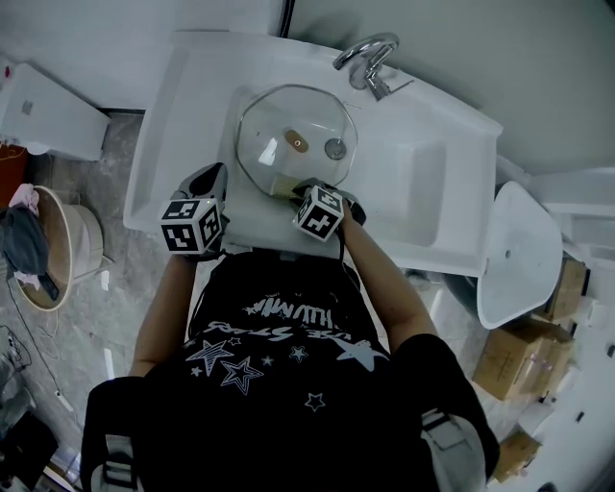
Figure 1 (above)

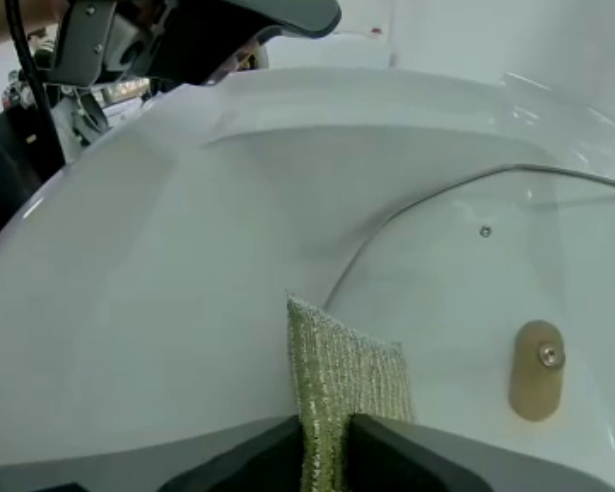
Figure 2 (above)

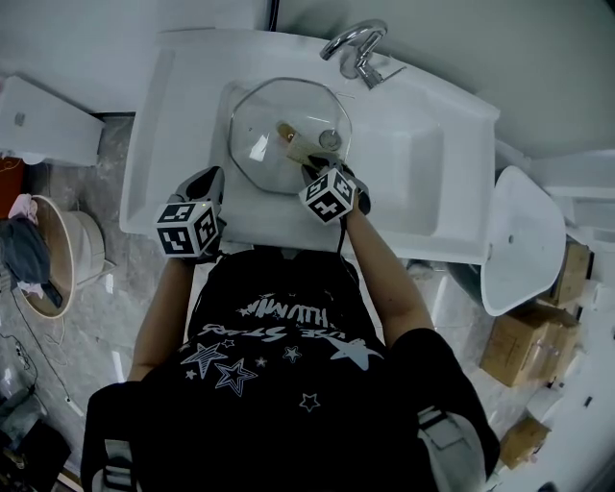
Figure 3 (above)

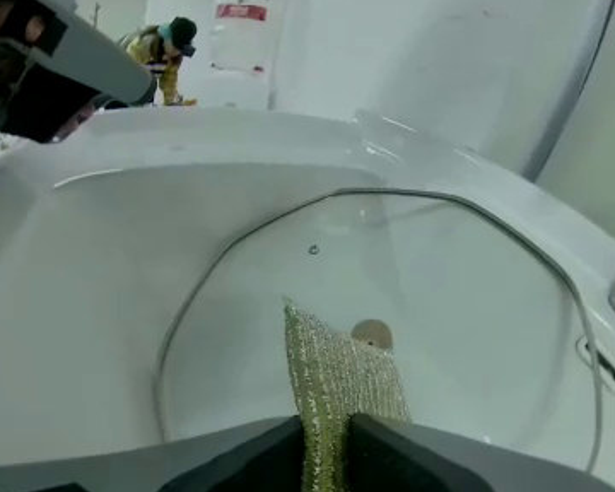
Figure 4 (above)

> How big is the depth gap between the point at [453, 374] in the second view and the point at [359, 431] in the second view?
Roughly 0.064 m
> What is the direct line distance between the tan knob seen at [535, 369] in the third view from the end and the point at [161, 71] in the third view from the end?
Roughly 0.307 m
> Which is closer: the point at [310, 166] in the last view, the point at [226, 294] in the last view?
The point at [226, 294] in the last view
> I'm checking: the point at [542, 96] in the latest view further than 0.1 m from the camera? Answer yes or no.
Yes
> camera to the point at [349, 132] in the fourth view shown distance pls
Roughly 0.459 m
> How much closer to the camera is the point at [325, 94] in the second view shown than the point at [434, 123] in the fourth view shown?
0.056 m
